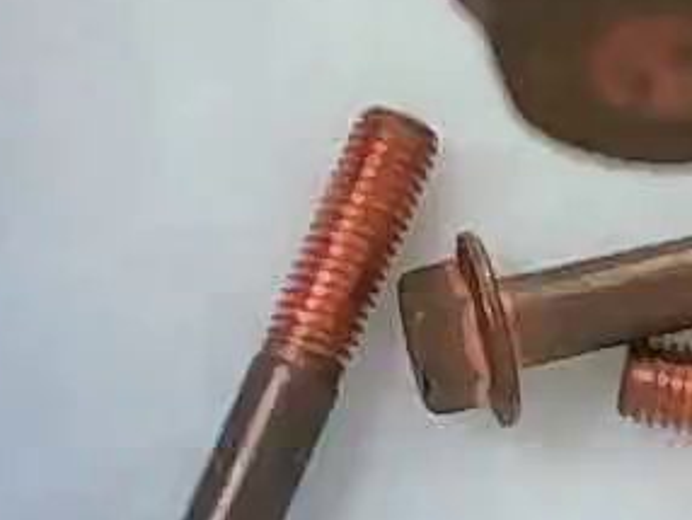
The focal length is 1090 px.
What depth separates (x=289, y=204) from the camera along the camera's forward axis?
26.8cm

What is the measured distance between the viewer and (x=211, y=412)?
0.910ft

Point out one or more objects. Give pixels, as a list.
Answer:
- loose bolts [255,458]

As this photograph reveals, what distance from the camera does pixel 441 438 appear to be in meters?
0.27

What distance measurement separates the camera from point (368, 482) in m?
0.27

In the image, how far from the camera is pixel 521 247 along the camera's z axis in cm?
26.1

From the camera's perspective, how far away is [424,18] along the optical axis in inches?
10.11

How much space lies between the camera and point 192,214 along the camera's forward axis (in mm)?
272
